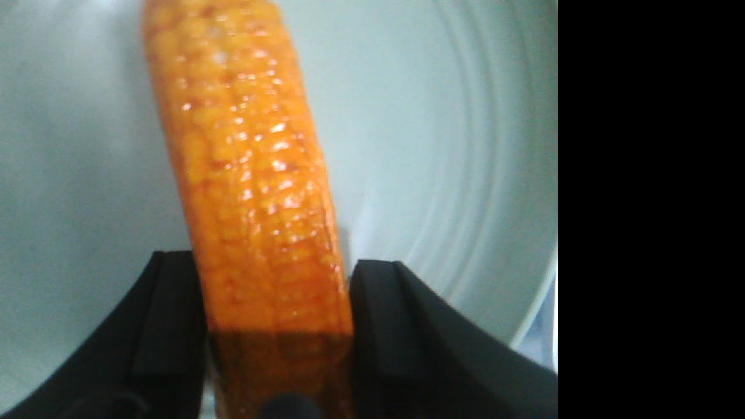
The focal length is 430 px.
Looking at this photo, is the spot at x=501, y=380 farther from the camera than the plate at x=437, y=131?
no
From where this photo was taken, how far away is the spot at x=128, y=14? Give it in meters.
0.116
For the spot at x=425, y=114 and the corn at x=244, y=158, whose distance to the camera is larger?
spot at x=425, y=114
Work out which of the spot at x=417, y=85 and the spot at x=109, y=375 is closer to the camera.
spot at x=109, y=375
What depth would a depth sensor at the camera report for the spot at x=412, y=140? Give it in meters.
0.140
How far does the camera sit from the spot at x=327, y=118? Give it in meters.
0.133
